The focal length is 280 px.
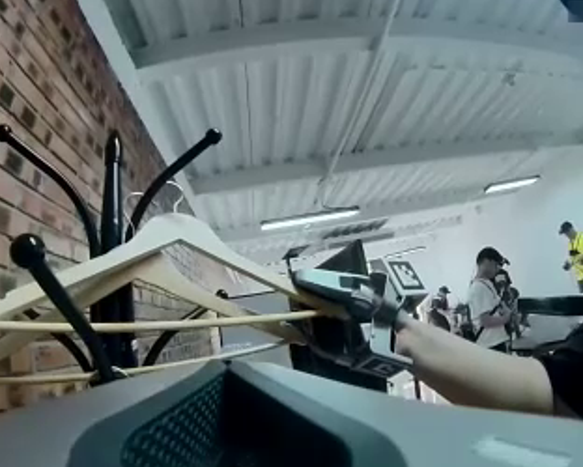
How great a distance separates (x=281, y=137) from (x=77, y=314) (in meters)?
2.450

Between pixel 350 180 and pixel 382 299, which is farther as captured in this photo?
pixel 350 180

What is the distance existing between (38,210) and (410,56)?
2300mm

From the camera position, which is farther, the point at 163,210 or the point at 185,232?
the point at 163,210

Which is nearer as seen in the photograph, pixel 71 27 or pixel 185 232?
pixel 185 232

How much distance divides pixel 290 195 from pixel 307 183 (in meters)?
0.284

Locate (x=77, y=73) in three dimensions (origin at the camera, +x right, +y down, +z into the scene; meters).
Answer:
(-0.601, -0.478, 0.598)

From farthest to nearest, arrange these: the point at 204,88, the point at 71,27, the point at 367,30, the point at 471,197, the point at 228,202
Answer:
the point at 471,197
the point at 228,202
the point at 204,88
the point at 367,30
the point at 71,27

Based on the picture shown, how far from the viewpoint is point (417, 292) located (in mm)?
393

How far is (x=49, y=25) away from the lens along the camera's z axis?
0.444 meters

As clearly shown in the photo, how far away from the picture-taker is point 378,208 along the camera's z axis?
429.9cm

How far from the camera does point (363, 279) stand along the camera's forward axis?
1.280 feet

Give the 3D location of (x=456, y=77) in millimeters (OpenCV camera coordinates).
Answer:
(1425, -1249, 2104)

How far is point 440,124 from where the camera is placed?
2.781 m

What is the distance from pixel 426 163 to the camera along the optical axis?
311.8cm

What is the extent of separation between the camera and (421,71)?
1981 millimetres

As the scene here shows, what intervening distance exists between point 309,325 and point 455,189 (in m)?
5.063

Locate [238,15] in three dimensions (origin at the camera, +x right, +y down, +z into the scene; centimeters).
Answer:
(-22.7, -115.8, 125.0)

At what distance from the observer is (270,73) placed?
1.703 m

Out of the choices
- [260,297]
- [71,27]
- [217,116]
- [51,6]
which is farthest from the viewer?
[260,297]

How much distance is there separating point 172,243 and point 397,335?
31.2 cm

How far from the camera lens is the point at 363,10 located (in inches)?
55.17

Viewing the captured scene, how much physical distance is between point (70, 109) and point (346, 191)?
11.268ft
